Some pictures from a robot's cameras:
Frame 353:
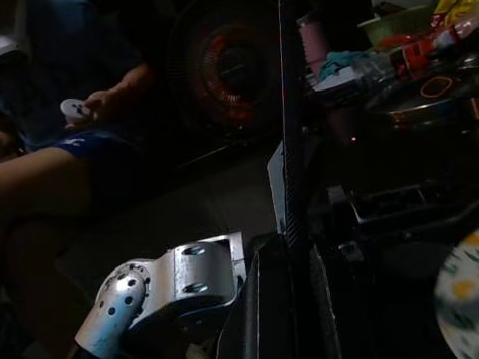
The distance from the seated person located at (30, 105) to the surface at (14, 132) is 0.15 metres.
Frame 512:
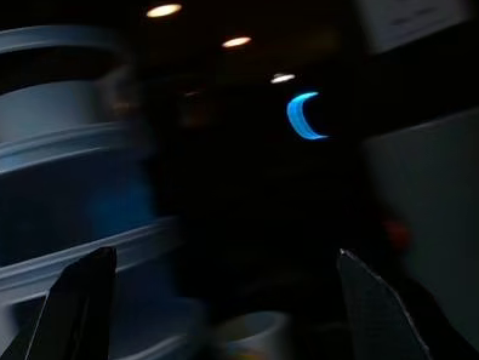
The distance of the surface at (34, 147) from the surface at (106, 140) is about 0.06 metres.
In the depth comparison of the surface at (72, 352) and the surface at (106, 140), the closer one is the surface at (72, 352).
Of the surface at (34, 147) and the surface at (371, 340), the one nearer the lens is the surface at (371, 340).
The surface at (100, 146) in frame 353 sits 1.06 metres from the camera.
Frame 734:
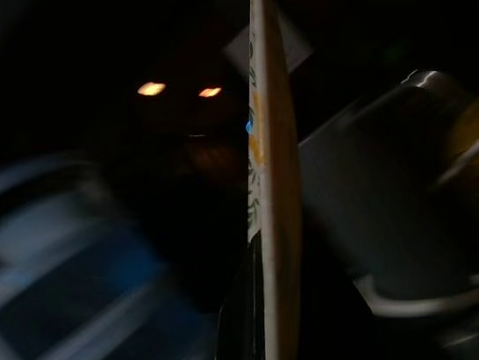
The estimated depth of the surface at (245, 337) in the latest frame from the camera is 0.06 metres.
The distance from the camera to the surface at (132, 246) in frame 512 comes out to 0.42 metres.
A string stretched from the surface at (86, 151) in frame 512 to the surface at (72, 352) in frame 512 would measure 0.37 metres.
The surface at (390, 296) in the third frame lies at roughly 0.36 metres from the camera.
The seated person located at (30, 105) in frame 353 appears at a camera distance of 1.19 metres.
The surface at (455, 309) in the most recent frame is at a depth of 0.34 metres.
